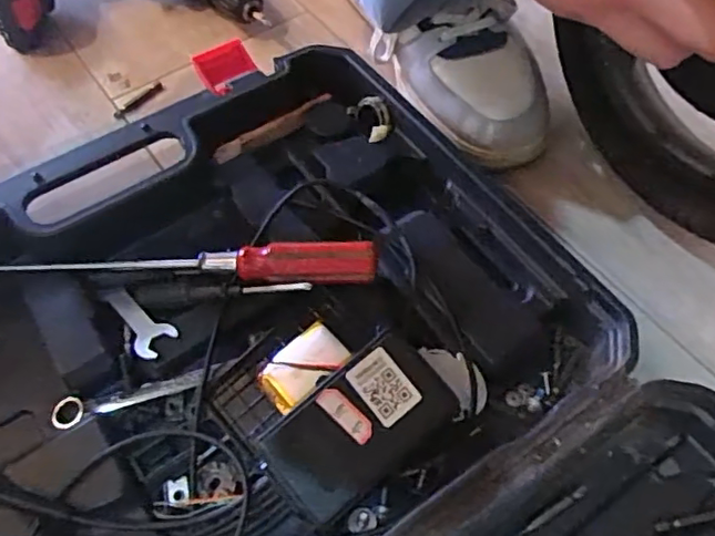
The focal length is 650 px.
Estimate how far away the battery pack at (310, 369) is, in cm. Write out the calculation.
Edge pixels: (266, 397), (336, 336)
True size ≈ 5.3 cm
Apparent size = √((336 - 266)² + (397 - 336)²) = 93 px
Depth = focal length · true size / apparent size = 650 · 5.3 / 93 = 37.0 cm
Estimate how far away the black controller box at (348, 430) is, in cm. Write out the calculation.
Edge pixels: (282, 494), (429, 366)
True size ≈ 10.4 cm
Apparent size = √((429 - 282)² + (494 - 366)²) = 195 px
Depth = focal length · true size / apparent size = 650 · 10.4 / 195 = 34.7 cm
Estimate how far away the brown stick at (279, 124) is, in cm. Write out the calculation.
Edge pixels: (213, 159), (330, 99)
True size ≈ 10.1 cm
Apparent size = √((330 - 213)² + (159 - 99)²) = 131 px
Depth = focal length · true size / apparent size = 650 · 10.1 / 131 = 50.1 cm
